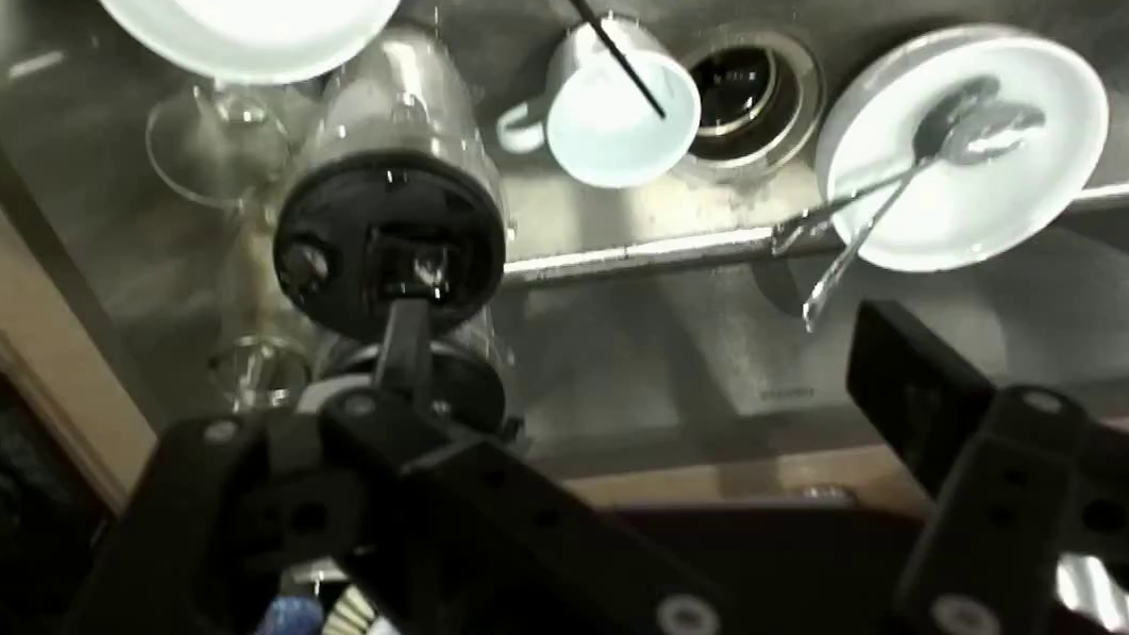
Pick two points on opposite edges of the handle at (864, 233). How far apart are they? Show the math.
Physical span ≈ 12.8 cm
Opposite edges: (803, 322), (909, 171)
Span in the image = sqrt((909 - 803)^2 + (322 - 171)^2) = 184 px
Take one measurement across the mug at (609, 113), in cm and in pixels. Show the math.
Physical span ≈ 9.2 cm
Opposite edges: (564, 168), (663, 50)
Span in the image = sqrt((663 - 564)^2 + (168 - 50)^2) = 154 px
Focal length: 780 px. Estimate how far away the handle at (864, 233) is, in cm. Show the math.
Distance = focal length * physical span / span in the image = 780 * 12.8 / 184 = 54.3 cm
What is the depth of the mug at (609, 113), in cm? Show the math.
Distance = focal length * physical span / span in the image = 780 * 9.2 / 154 = 46.6 cm
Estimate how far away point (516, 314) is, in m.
0.597
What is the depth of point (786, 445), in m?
0.462
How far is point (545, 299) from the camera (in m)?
0.605
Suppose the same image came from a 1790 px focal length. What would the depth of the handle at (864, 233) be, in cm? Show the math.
Distance = focal length * physical span / span in the image = 1790 * 12.8 / 184 = 124.5 cm
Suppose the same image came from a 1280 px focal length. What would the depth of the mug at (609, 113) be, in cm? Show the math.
Distance = focal length * physical span / span in the image = 1280 * 9.2 / 154 = 76.5 cm
